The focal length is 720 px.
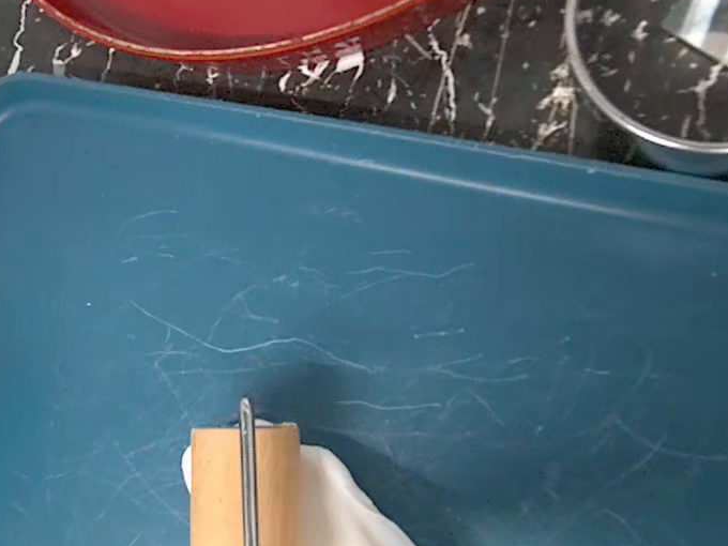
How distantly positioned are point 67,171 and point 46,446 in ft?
0.296

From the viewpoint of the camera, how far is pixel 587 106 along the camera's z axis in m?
0.205

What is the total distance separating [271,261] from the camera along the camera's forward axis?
0.715 feet

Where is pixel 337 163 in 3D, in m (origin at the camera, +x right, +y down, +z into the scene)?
(-0.009, -0.031, 0.219)

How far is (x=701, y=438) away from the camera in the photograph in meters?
0.178

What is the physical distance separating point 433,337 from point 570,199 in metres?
0.050

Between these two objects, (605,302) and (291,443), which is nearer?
(291,443)

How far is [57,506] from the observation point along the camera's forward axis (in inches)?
8.73

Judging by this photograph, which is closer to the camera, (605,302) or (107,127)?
(605,302)

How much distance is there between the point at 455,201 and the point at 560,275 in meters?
0.034

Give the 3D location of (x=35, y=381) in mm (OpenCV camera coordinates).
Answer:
(-113, 35, 234)

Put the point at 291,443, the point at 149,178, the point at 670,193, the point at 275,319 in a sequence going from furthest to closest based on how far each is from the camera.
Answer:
the point at 149,178 → the point at 275,319 → the point at 670,193 → the point at 291,443

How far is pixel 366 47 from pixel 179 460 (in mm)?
131

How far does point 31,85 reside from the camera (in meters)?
0.258

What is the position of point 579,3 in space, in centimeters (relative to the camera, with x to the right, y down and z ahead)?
(5.9, -7.1, 21.1)

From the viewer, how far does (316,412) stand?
0.670 ft

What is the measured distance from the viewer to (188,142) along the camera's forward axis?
236mm

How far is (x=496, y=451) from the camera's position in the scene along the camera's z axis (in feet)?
0.621

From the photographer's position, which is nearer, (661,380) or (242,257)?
(661,380)

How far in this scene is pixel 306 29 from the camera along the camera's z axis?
23.1 centimetres

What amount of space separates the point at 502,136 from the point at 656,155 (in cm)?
4.0

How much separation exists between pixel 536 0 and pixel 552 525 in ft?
0.443

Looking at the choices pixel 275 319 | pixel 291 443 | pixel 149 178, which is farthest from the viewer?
pixel 149 178
